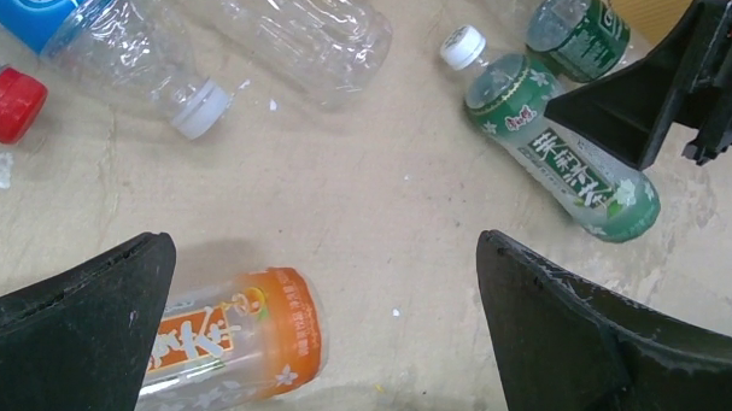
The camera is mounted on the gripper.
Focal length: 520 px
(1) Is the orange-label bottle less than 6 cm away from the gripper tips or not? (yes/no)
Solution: no
